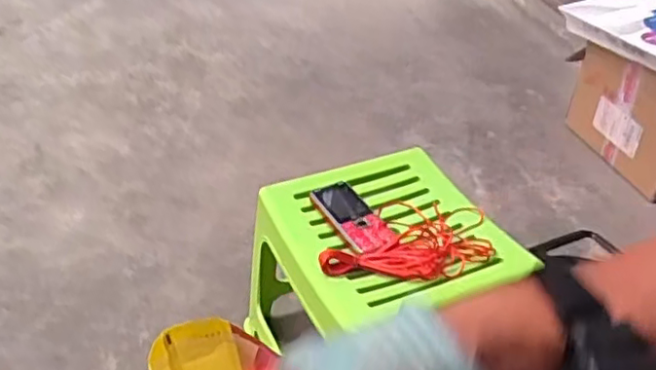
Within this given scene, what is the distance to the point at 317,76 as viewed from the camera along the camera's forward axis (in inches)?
59.03

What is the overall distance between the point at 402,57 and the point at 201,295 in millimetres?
735

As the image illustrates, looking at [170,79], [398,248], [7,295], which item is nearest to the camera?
[398,248]

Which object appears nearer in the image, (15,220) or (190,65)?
(15,220)

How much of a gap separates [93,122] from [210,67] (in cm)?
31.5

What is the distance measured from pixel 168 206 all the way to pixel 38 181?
0.27m

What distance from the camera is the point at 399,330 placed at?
0.29m

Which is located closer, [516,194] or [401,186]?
[401,186]

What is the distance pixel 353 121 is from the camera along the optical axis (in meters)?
1.34

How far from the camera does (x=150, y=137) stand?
131.8 centimetres

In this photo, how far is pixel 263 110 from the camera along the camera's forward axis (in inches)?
55.85

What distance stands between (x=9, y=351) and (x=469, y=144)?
2.898 feet

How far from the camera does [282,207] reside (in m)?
0.79

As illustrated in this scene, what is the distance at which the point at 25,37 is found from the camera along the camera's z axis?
162.8 centimetres

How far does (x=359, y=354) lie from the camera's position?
11.26 inches

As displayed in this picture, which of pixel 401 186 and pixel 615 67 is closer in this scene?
pixel 401 186

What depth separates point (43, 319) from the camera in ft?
3.20

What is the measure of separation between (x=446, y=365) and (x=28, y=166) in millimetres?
1148

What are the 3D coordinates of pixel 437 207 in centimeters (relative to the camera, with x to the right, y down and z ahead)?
(13.5, 2.8, 79.0)

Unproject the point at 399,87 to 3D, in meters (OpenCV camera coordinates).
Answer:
(0.157, -0.215, 1.409)

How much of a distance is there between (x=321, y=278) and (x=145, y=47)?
3.664 ft

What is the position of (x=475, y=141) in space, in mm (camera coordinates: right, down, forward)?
(295, -87, 1285)

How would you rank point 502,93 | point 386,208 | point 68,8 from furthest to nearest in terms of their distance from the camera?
point 68,8
point 502,93
point 386,208
